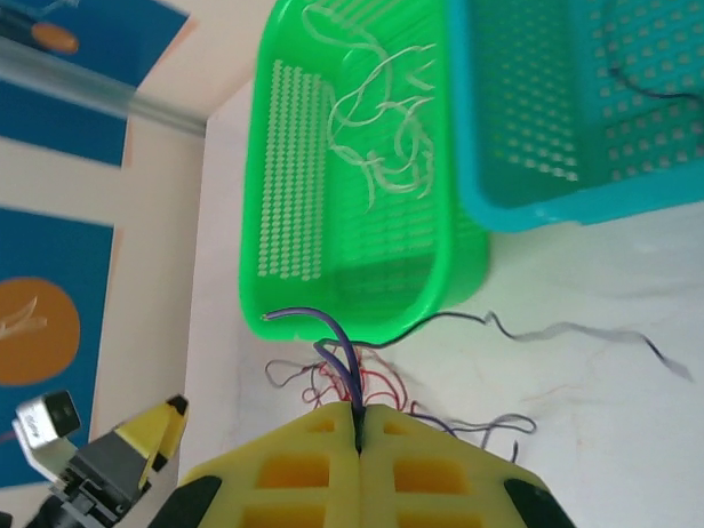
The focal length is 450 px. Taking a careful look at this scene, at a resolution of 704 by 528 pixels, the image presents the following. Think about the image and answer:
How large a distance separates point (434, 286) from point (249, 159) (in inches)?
11.30

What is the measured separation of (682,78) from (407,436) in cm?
30.0

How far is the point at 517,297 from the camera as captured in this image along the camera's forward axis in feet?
1.079

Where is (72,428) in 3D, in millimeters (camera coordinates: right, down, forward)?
(-255, 150, 407)

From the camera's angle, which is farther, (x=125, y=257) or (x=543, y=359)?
(x=125, y=257)

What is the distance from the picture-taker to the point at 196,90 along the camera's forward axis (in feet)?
2.647

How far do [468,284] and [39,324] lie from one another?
2.245 feet

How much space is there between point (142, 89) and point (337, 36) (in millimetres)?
480

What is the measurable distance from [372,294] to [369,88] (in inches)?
8.82

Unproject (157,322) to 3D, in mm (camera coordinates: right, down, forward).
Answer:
(-354, 107, 814)

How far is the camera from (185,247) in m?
0.872

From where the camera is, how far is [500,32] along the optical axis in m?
0.285

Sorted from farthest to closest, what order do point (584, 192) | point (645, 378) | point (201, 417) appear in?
point (201, 417)
point (645, 378)
point (584, 192)

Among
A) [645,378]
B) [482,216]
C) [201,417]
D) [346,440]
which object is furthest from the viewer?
[201,417]

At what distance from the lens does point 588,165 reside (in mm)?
296

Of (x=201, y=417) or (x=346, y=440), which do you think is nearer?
(x=346, y=440)

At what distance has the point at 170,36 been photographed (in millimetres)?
670

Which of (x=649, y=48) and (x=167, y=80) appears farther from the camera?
(x=167, y=80)

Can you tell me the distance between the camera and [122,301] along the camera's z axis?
782 millimetres

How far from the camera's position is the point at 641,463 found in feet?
0.836

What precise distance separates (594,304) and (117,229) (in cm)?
77.0

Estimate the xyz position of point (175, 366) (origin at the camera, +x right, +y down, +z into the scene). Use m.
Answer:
(-0.325, 0.188, 0.824)

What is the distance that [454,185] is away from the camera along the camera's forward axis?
26.9 centimetres
